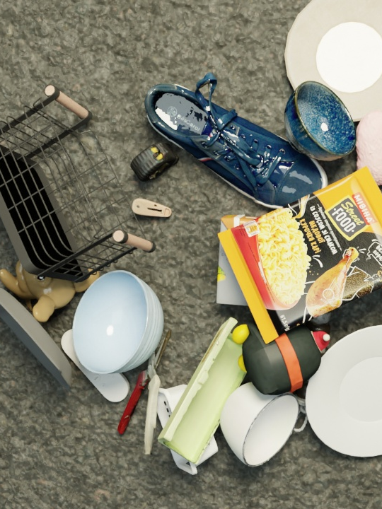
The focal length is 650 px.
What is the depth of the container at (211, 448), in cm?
96.0
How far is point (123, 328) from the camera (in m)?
0.91
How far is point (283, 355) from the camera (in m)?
0.82
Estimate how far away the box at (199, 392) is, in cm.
90.8
